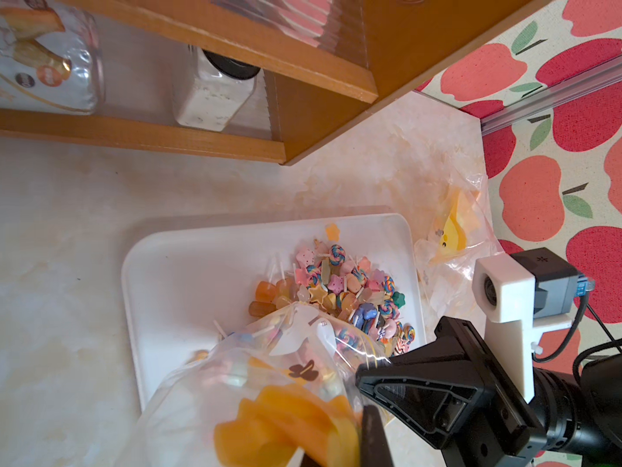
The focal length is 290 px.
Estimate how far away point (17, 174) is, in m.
0.206
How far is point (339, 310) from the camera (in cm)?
33.9
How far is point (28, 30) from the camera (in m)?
0.155
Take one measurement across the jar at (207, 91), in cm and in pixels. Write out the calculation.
Physical span ≈ 5.8 cm
Edge pixels: (173, 80), (243, 104)
Apparent span = √((243 − 173)² + (104 − 80)²) = 74 px
